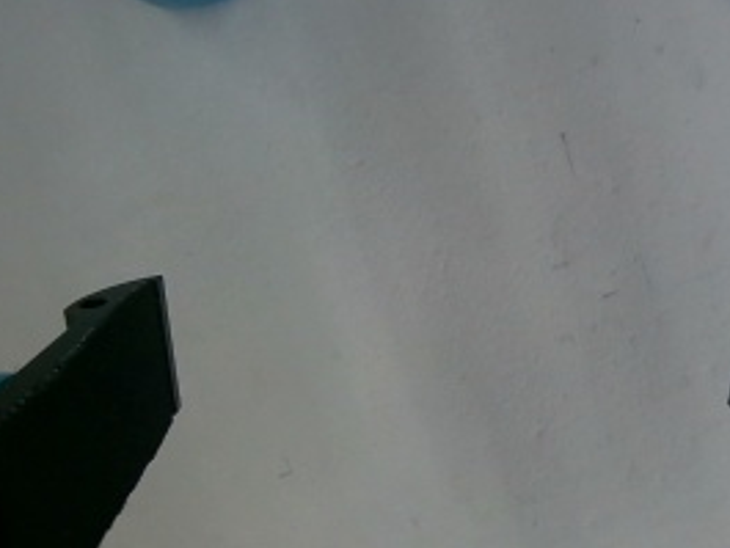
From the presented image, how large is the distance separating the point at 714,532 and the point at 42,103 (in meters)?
0.294

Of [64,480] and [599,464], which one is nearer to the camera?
[64,480]

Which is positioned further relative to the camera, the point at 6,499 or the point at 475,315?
the point at 475,315

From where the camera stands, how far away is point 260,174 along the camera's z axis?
20.9 cm

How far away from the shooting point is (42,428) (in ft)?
0.221

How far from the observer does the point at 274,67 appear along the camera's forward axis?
0.201 meters

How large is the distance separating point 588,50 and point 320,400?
0.154m

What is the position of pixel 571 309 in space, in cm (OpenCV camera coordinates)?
(7.4, 1.3, 21.2)

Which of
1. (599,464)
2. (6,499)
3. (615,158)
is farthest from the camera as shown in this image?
(599,464)

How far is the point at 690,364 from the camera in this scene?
0.214 m

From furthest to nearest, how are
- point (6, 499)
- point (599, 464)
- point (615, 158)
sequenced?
point (599, 464), point (615, 158), point (6, 499)

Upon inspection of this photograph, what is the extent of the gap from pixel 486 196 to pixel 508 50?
1.93 inches

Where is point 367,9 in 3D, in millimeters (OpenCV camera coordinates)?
(1, -88, 196)

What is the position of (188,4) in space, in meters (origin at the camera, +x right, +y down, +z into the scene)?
(-0.056, -0.085, 0.189)

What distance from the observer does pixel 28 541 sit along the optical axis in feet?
0.212

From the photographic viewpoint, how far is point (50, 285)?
22.0 cm

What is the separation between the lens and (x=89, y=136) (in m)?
0.209

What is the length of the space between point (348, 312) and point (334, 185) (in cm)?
4.6

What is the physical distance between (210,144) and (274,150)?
0.072ft

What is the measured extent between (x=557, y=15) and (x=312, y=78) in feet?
0.276

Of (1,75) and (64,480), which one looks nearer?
(64,480)

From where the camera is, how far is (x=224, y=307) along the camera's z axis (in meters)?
0.219

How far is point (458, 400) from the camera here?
221 mm
